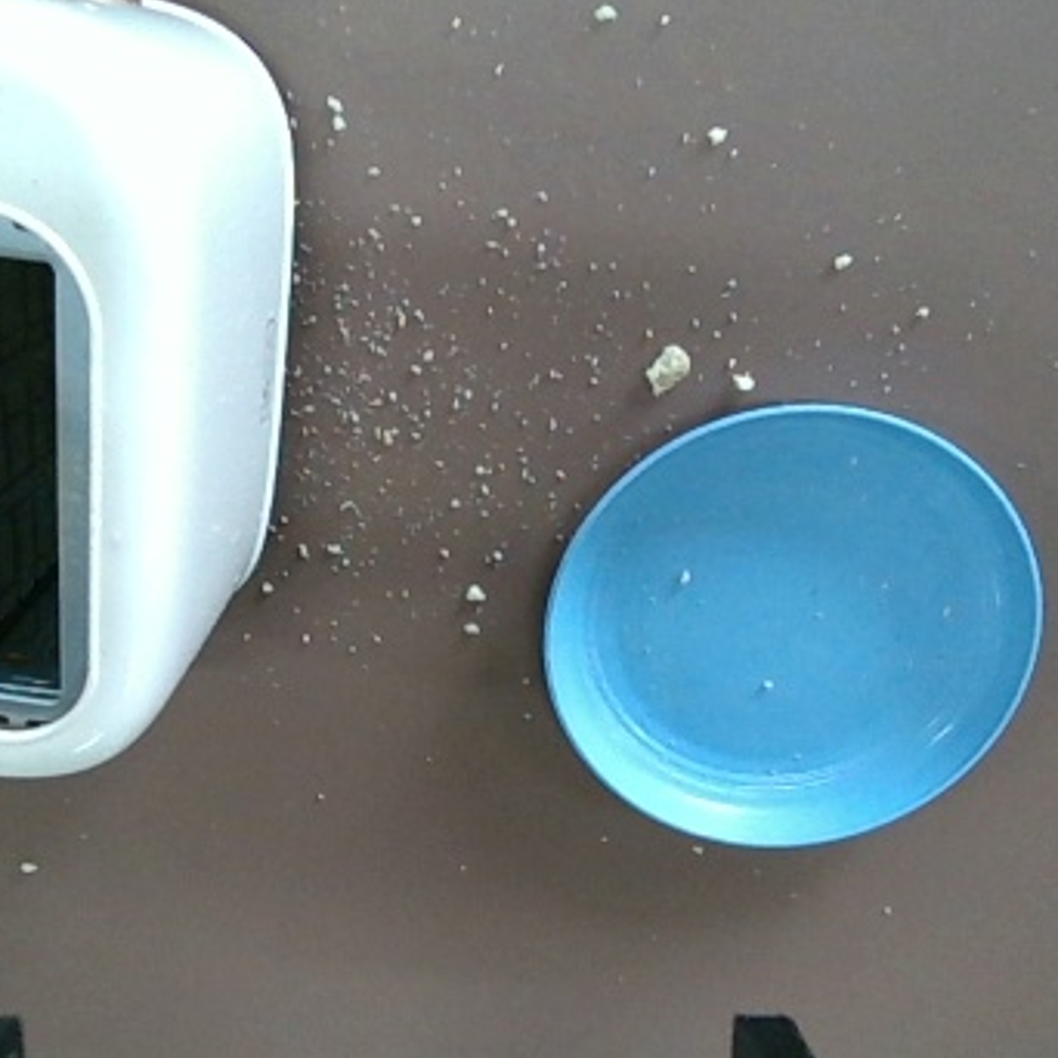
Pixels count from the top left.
Prompt: Could you check if the toaster is to the left or right of the blue plate at (796, 614) in this image?
Response: left

Prompt: vertically in the picture, does the toaster go down or up to reach the blue plate at (796, 614)?
Response: down

Prompt: Compared with the toaster, is the blue plate at (796, 614) farther from the camera or closer to it?
Response: farther

Prompt: Based on the image, is the blue plate at (796, 614) more than 0.4 m across? Reply YES or NO.
Response: NO

